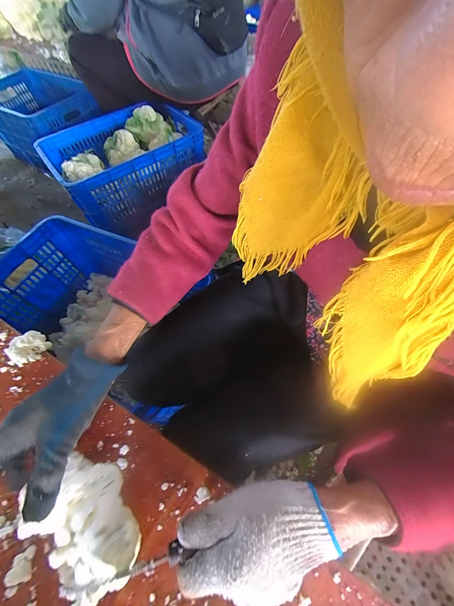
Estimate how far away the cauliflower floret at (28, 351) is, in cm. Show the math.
Opposite edges: (9, 360), (50, 341)
Actual size ≈ 6.7 cm
Size in the image = √((50 - 9)² + (360 - 341)²) = 45 px
Focal length ≈ 230 px
Depth = focal length × actual size / size in the image = 230 × 6.7 / 45 = 34.2 cm
